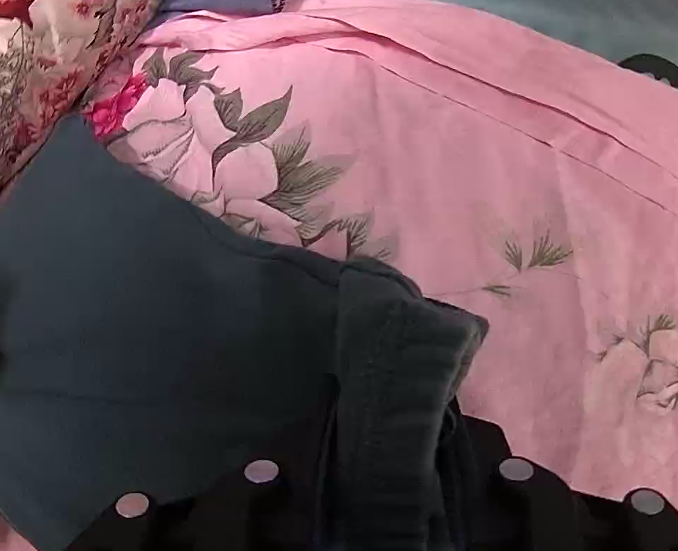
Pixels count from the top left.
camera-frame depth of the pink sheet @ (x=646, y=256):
15.9 cm
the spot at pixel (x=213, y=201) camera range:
19.6 cm
